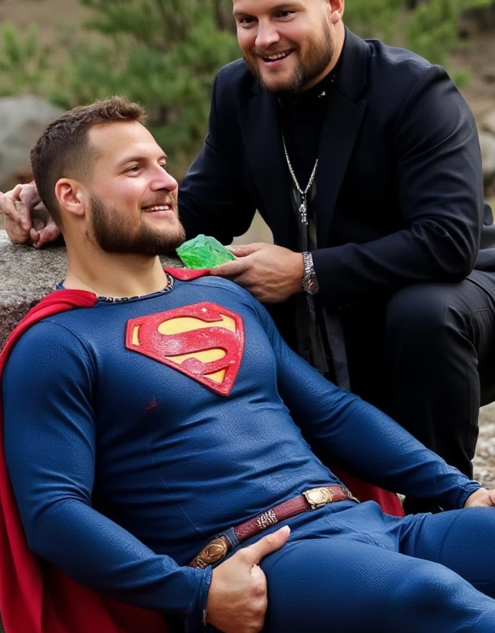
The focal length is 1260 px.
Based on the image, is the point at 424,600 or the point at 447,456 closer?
the point at 424,600

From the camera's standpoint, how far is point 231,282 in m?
3.25

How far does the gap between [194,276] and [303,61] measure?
723mm

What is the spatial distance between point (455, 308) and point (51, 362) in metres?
1.16

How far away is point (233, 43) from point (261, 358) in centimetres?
683

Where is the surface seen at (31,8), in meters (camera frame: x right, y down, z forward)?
(-2.47, -3.52, 14.35)

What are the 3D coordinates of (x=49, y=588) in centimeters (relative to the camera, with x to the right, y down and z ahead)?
(-46, 63, 290)

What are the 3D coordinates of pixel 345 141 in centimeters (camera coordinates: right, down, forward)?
(28, -49, 354)

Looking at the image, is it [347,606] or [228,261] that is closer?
[347,606]

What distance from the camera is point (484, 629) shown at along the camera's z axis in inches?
94.7

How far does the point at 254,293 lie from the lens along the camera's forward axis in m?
3.37

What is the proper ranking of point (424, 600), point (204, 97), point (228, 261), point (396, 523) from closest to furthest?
point (424, 600)
point (396, 523)
point (228, 261)
point (204, 97)

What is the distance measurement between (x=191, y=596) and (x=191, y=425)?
16.2 inches

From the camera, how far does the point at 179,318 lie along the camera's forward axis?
2986 millimetres

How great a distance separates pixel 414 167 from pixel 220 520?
1196 millimetres

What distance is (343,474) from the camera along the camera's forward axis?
131 inches

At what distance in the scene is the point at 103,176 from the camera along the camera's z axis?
2.98m

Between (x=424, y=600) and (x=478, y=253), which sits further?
(x=478, y=253)

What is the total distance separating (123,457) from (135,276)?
1.47 feet

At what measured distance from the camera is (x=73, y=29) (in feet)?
40.9

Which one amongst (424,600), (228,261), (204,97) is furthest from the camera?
(204,97)

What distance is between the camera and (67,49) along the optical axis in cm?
1283

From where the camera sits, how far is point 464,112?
3.56 meters
